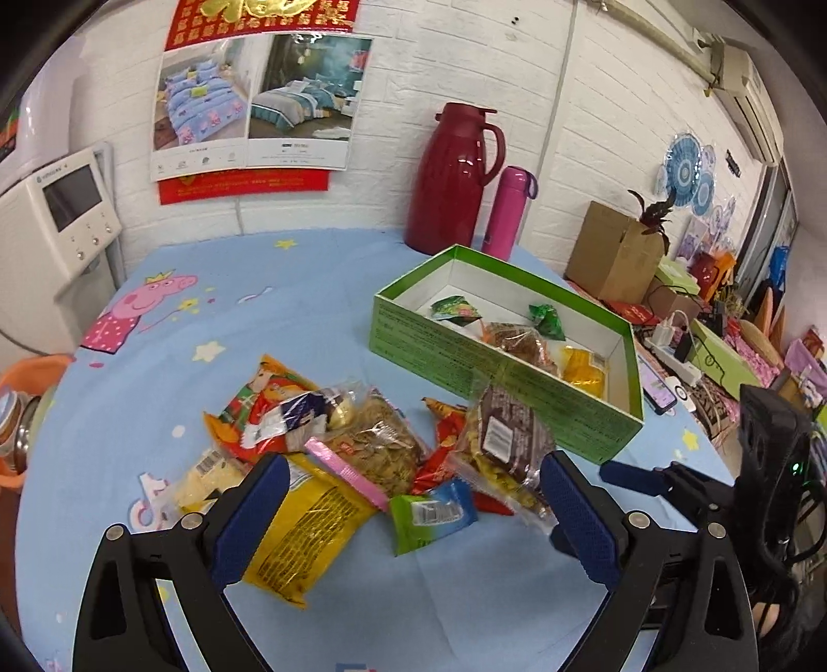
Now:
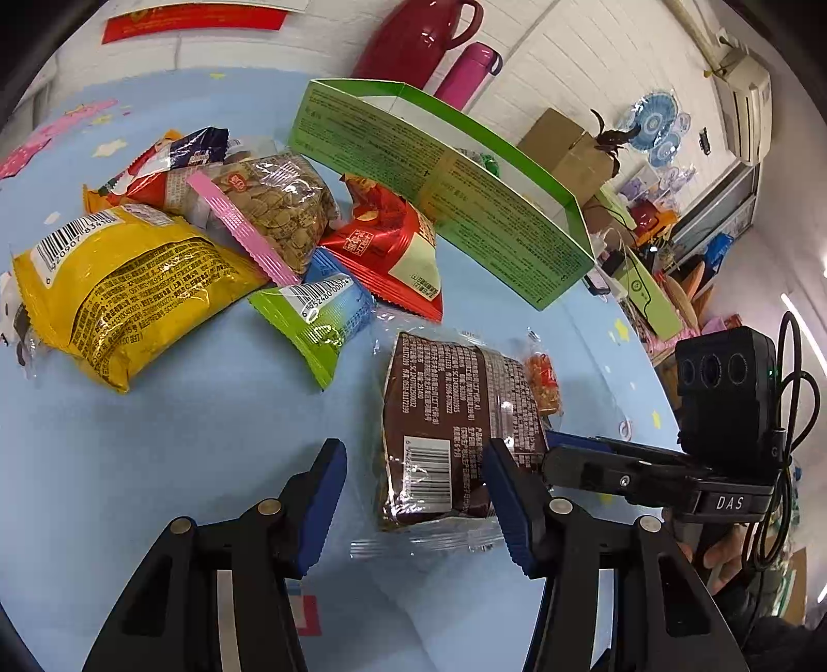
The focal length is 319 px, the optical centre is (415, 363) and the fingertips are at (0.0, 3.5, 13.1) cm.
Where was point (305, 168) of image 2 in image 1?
[396, 429]
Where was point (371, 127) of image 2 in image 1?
[437, 340]
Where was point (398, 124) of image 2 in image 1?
[459, 338]
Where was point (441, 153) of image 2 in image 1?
[500, 361]
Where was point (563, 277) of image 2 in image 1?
[617, 440]
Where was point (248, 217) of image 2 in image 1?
[361, 472]
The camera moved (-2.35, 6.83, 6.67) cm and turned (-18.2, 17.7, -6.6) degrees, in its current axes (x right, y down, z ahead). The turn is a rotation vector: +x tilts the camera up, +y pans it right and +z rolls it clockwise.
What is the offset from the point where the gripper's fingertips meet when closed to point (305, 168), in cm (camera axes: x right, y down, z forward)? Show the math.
Match in image 1: (396, 429)
Lens distortion: too large to triangulate
Depth by eye ≈ 12.8 cm
Right of the camera ≈ -5.4 cm
Down from the camera ≈ -9.5 cm
From the fingertips = (right, down, depth) - fingertips = (-5.4, -9.5, 12.8) - (0.0, 3.5, 13.1) = (-5.4, -13.0, -0.3) cm
Would the fingertips close on that exact spot? no
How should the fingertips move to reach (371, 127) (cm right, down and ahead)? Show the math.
Match in image 1: (437, 340)
Lens distortion: too large to triangulate
Depth by eye ≈ 19.1 cm
Right of the camera ≈ -3.3 cm
Down from the camera ≈ -17.9 cm
From the fingertips = (right, down, depth) - fingertips = (-3.3, -17.9, 19.1) - (0.0, 3.5, 13.1) = (-3.3, -21.4, 6.0) cm
Would the fingertips close on that exact spot? no
